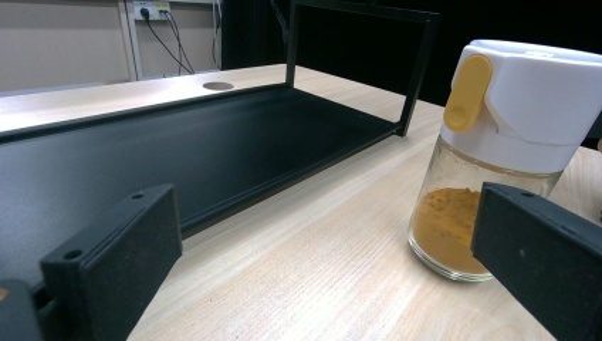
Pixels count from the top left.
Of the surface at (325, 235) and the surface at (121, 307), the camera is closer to the surface at (121, 307).
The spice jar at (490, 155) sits 5.8 inches from the camera.
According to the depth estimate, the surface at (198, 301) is 6.3 inches from the camera.
